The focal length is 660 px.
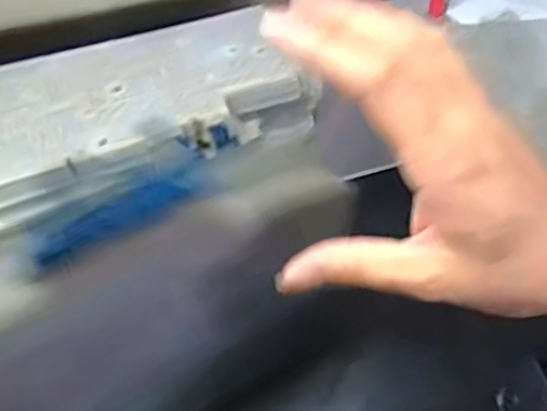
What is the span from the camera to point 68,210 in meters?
0.237

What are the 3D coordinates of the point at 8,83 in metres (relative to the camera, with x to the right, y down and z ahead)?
(-0.190, -0.088, 0.495)

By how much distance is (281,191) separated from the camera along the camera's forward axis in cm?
30.4

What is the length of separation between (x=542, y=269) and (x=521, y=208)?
0.024 metres

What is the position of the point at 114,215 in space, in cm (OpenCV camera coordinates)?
(-5.5, 0.3, 23.9)

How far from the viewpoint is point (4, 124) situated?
46.5cm

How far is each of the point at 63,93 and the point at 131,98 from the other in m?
0.051

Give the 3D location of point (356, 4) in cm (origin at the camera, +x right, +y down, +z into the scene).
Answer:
(3.1, -7.6, 24.8)

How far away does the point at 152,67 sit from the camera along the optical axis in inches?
19.18

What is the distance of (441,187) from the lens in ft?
0.766

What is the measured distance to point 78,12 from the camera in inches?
20.61

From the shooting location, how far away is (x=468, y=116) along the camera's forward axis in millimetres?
239

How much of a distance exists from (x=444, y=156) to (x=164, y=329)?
0.165 m

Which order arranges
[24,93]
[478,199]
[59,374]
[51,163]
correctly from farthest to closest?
[24,93], [51,163], [59,374], [478,199]

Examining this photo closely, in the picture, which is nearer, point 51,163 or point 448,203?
point 448,203

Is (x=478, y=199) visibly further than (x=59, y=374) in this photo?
No

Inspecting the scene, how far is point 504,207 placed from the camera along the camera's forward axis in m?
0.232

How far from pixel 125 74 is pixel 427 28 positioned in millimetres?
289

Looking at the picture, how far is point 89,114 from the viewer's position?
464mm

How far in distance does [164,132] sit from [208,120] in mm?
29

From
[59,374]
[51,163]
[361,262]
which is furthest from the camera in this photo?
[51,163]

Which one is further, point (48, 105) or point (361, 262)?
point (48, 105)
